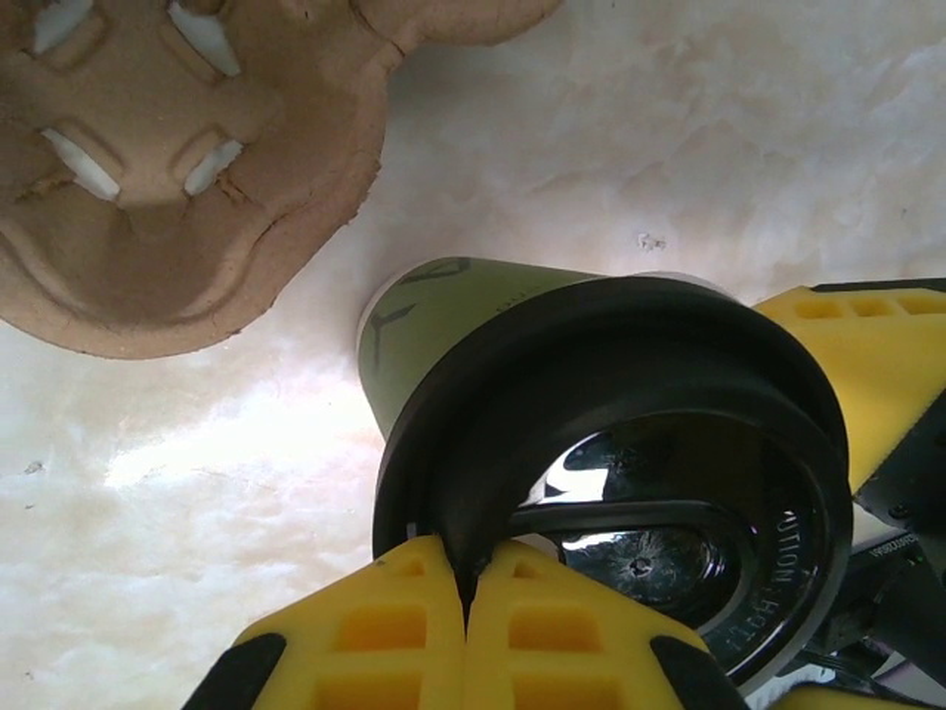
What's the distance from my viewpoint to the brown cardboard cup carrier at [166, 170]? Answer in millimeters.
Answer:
about 165 mm
